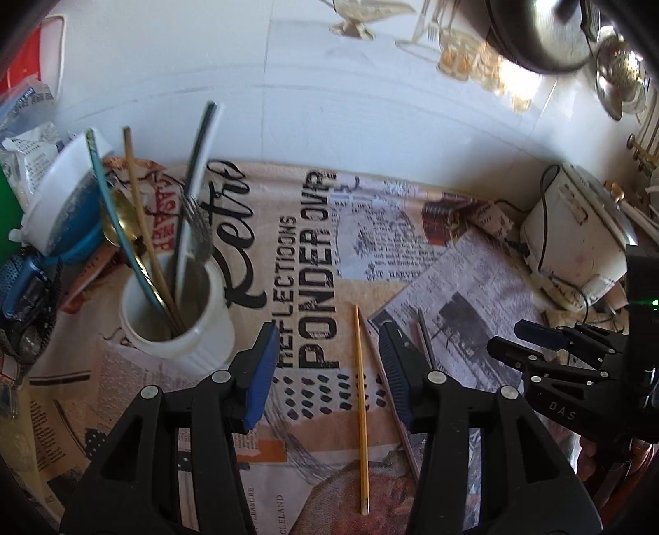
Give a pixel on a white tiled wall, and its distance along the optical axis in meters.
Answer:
(329, 103), 0.281 meters

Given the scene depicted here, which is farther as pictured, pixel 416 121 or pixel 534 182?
pixel 534 182

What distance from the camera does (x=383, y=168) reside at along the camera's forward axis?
371 millimetres

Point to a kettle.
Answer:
[535,37]

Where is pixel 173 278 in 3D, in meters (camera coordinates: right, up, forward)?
(-0.131, -0.011, 0.182)

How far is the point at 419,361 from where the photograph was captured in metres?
0.085

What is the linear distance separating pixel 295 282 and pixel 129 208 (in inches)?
7.74

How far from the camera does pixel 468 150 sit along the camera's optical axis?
338mm

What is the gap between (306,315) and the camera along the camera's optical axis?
0.888ft

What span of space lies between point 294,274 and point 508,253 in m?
0.403

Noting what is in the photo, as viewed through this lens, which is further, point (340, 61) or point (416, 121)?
point (416, 121)

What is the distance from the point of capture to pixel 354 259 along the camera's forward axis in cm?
32.8

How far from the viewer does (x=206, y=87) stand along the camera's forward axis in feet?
0.782

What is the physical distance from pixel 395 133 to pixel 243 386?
1.176 feet

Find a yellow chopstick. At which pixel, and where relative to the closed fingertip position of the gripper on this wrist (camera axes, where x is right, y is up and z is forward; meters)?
(361, 395), offset (0.031, -0.093, 0.094)

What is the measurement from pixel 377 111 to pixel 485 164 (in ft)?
0.729

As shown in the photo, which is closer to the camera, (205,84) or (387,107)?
(205,84)

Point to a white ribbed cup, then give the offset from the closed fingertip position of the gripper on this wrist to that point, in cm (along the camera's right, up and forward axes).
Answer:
(181,317), offset (-13.0, -1.1, 6.0)

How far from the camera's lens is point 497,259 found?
1.258ft

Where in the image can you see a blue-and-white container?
(66, 205)

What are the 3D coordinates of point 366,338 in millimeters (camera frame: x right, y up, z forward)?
(39, -80, 265)

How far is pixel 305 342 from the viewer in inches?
9.93
